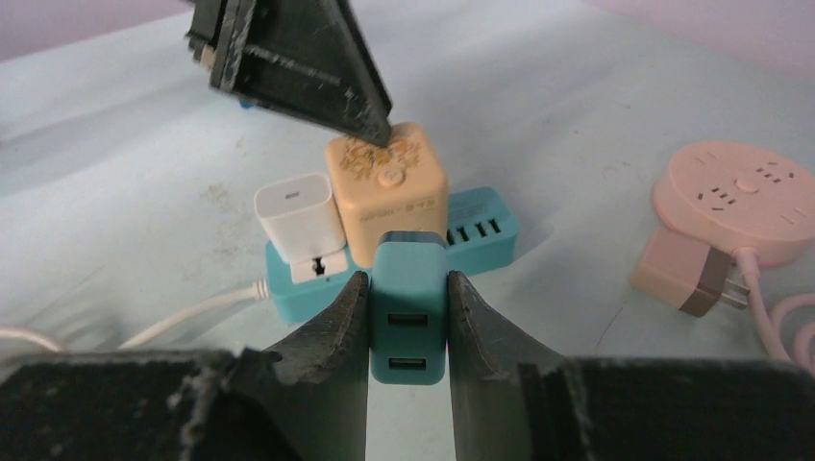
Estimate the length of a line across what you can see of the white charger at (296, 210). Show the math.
Actual size ≈ 4.8 cm
Opposite edges: (288, 180), (310, 259)
Size in the image = √((310 - 288)² + (259 - 180)²) = 82 px
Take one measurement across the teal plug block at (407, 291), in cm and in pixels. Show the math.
Actual size ≈ 5.3 cm
Opposite edges: (407, 231), (407, 383)
Size in the image = 383 - 231 = 152 px
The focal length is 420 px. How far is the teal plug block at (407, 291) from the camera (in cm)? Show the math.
Depth = focal length · actual size / size in the image = 420 · 5.3 / 152 = 14.6 cm
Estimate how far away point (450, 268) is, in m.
0.263
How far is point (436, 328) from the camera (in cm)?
13.0
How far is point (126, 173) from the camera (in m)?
0.356
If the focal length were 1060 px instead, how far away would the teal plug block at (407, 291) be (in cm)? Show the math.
Depth = focal length · actual size / size in the image = 1060 · 5.3 / 152 = 37.0 cm
